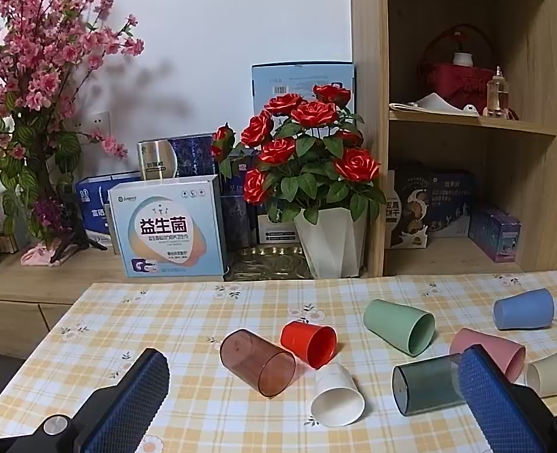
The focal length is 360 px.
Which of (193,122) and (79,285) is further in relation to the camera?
(193,122)

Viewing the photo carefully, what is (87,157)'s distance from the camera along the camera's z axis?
3.571 ft

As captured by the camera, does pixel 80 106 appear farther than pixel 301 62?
Yes

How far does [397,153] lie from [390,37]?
33.9cm

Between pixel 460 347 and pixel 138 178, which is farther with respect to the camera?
pixel 138 178

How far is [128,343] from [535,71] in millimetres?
1054

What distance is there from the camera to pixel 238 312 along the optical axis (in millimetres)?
665

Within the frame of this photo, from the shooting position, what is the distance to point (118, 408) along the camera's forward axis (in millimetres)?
78

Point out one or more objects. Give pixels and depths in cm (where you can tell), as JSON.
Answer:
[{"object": "clear brown cup", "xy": [257, 361]}, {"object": "blue cup", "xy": [525, 309], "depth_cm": 50.1}, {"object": "green cup", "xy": [399, 325], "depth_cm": 50.0}, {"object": "smoky grey-blue cup", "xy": [425, 385], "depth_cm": 37.7}, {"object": "white cup", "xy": [338, 395], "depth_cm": 39.1}, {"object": "pink cup", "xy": [490, 349]}]

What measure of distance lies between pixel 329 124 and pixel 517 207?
1.934 feet

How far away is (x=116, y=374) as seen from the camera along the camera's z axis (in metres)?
0.50

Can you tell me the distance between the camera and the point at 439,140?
963mm

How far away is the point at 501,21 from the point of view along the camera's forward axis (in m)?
0.74

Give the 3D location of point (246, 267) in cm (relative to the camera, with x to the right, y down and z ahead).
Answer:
(-8.0, 10.3, 89.9)

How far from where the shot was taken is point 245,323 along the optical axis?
0.63 m

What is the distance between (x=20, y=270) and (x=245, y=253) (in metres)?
0.78

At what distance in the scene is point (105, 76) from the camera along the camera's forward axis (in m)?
0.99

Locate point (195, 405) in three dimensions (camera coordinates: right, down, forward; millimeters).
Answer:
(-118, 242, 440)
